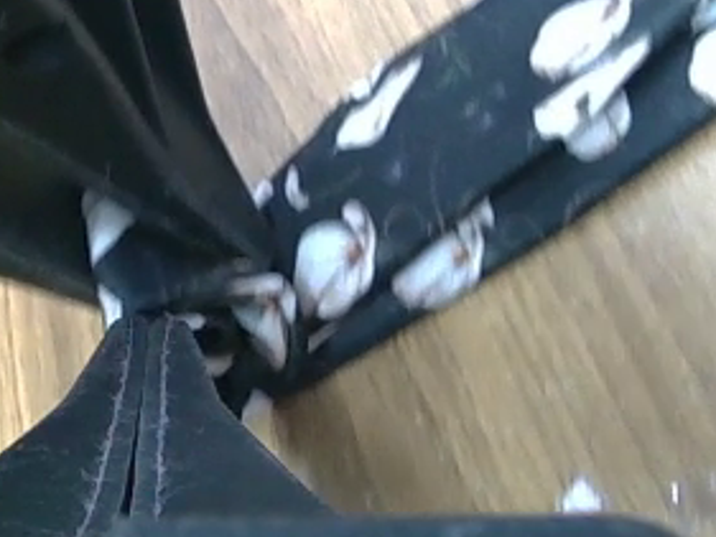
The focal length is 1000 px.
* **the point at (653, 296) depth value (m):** 0.152
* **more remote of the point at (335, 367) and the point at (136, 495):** point at (335, 367)
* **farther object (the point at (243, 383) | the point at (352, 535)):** point at (243, 383)
